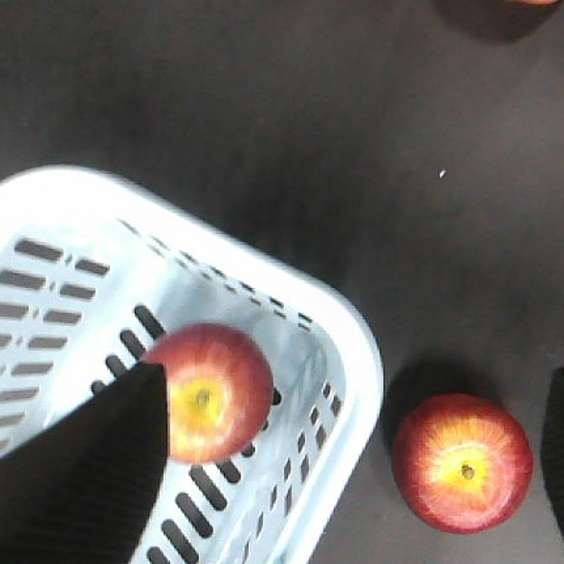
**To pick up the dark apple @ (462, 461), how wide is it across (cm)? Tell me briefly.**
Around 7.7 cm, I'd say.

**Please determine how far apart the basket @ (72, 266) and the dark apple @ (462, 461) are. (in cm) Tell me briefly.**
Just about 23.3 cm.

**what is distance of the basket @ (72, 266) to the camera
(in cm) Answer in a sentence.**
The basket @ (72, 266) sits about 34.4 cm away.

